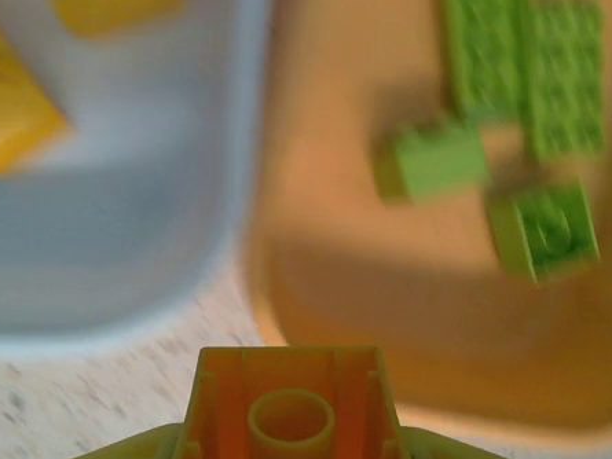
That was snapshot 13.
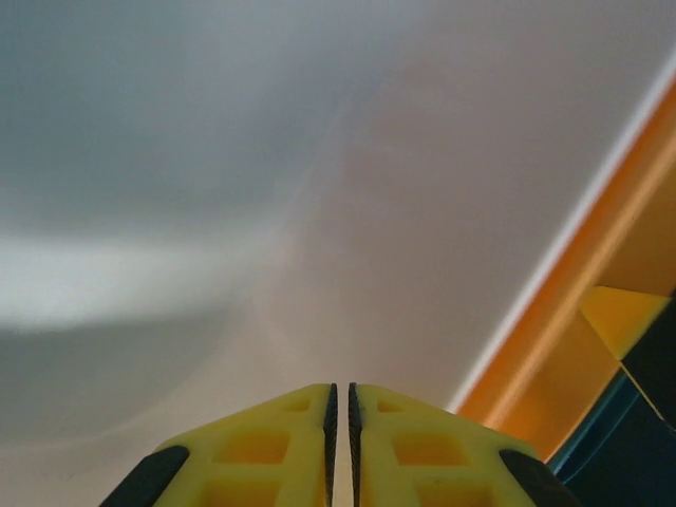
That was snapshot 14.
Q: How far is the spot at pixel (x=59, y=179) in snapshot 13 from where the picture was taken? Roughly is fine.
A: 195 millimetres
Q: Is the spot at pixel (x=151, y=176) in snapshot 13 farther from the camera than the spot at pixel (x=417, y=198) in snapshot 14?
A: yes
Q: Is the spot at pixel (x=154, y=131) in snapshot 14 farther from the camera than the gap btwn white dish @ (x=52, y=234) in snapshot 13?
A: no
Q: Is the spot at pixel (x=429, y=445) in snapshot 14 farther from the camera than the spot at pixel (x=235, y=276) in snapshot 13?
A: no
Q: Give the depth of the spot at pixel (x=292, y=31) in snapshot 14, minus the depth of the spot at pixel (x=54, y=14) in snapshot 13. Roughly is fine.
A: -100 millimetres
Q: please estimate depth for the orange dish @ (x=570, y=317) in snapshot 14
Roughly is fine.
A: 208 millimetres
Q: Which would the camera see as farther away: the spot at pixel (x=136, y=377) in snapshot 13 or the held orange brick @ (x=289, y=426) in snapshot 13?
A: the spot at pixel (x=136, y=377) in snapshot 13
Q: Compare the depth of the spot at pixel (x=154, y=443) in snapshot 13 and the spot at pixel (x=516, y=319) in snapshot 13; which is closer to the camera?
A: the spot at pixel (x=154, y=443) in snapshot 13
